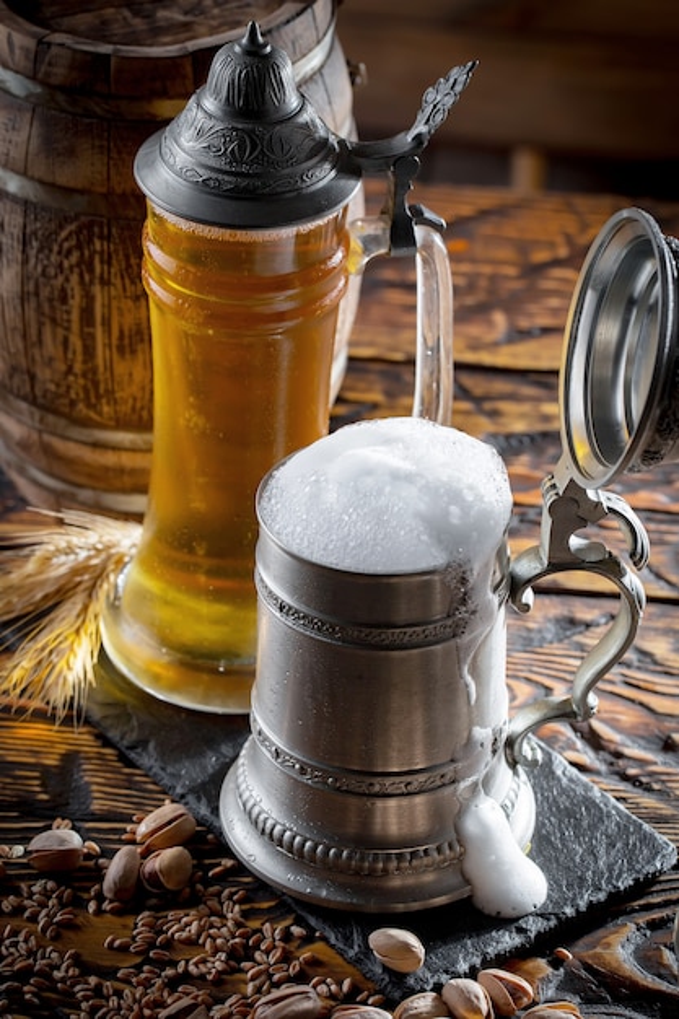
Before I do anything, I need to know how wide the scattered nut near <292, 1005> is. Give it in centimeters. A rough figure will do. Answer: Maybe 1 cm.
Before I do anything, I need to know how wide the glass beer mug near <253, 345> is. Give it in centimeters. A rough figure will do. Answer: Maybe 12 cm.
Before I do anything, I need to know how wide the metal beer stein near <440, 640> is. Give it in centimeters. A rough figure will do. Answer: Maybe 14 cm.
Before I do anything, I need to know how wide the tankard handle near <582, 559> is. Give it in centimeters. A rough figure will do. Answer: Maybe 5 cm.
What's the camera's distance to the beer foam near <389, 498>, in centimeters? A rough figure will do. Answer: Depth: 93 cm.
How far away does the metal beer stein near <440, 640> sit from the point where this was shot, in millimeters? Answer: Depth: 932 mm.
